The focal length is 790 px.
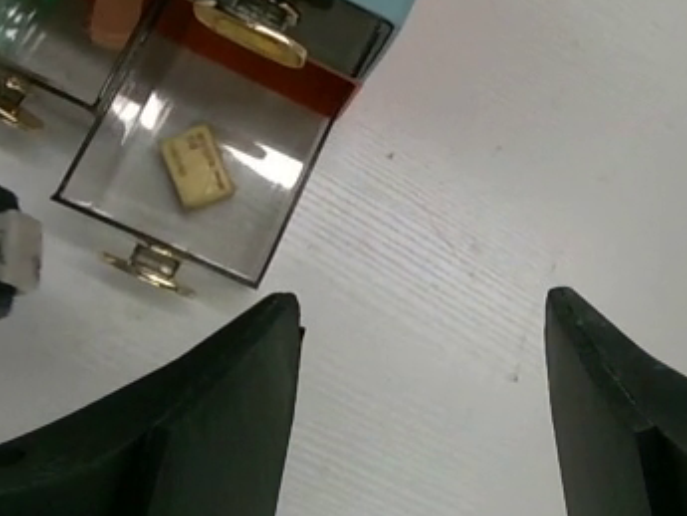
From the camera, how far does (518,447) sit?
1.255ft

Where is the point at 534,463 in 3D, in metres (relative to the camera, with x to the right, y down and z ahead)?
(0.094, 0.100, 0.383)

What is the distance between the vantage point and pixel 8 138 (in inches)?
14.02

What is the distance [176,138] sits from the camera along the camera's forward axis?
348 millimetres

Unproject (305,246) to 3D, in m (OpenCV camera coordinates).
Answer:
(-0.017, -0.006, 0.373)

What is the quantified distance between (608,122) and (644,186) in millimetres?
39

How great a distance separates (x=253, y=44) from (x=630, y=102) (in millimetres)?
225

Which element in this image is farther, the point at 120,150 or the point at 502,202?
the point at 502,202

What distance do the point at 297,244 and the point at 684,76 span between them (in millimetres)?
227

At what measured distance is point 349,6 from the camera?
232 millimetres

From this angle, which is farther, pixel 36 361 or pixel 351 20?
pixel 36 361

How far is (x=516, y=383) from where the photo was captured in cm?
38.4

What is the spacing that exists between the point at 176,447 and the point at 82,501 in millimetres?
20

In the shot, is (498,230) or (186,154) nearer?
(186,154)

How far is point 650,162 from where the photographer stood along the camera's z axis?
15.72 inches

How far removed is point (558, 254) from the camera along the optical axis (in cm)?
39.0

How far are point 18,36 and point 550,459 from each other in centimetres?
30.9

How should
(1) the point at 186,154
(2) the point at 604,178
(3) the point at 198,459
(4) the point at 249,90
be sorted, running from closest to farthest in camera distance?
(3) the point at 198,459 → (1) the point at 186,154 → (4) the point at 249,90 → (2) the point at 604,178

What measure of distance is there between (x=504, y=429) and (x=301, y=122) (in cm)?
17.7

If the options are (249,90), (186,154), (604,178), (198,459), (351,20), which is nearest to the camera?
(198,459)

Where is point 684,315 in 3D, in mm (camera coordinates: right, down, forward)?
(179, 31, 398)

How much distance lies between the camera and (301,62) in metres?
0.260

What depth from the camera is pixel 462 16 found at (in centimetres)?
38.8
